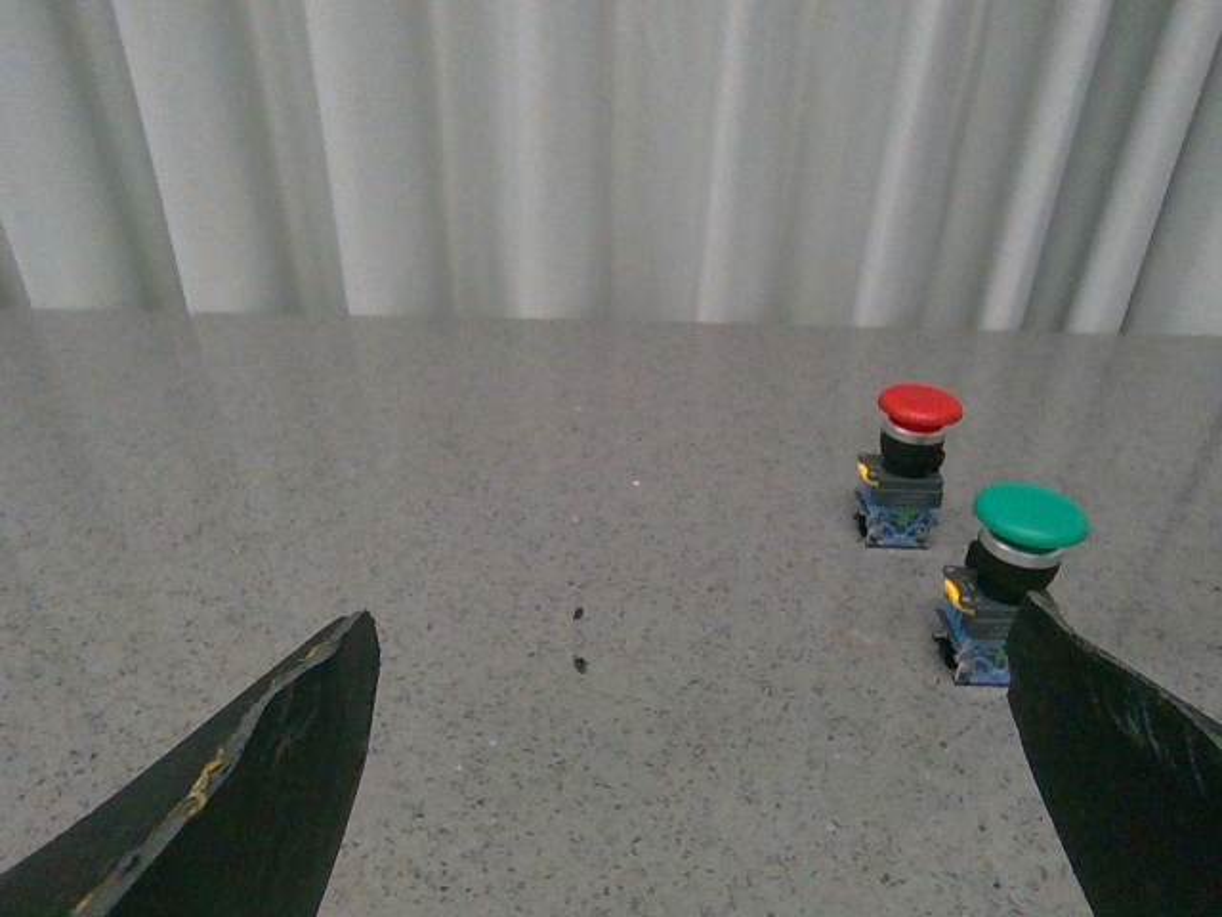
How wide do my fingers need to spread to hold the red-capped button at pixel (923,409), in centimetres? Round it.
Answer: Something like 4 centimetres.
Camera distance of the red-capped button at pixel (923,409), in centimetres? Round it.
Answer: The red-capped button at pixel (923,409) sits about 35 centimetres away.
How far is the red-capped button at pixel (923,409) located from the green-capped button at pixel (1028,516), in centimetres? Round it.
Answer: Around 9 centimetres.
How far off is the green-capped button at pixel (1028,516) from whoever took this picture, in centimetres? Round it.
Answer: Roughly 27 centimetres from the viewpoint.
